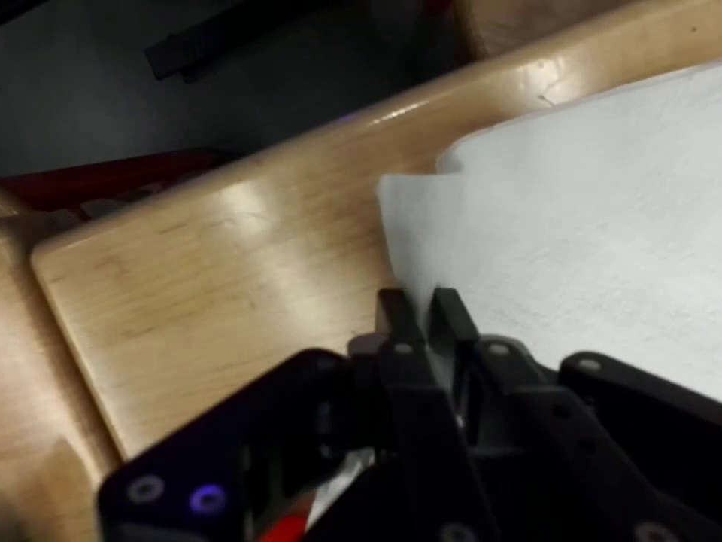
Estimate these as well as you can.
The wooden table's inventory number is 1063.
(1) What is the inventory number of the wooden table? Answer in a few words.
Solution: 1063
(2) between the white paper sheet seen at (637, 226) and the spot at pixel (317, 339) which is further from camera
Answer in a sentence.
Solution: That's the spot at pixel (317, 339).
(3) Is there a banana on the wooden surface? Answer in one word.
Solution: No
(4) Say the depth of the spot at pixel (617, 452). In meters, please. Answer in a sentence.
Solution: It's 0.092m away.
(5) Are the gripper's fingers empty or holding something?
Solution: Holding something
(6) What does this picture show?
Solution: A black robotic gripper is holding the edge of a white, paper- or cloth-like sheet on a light wooden surface.
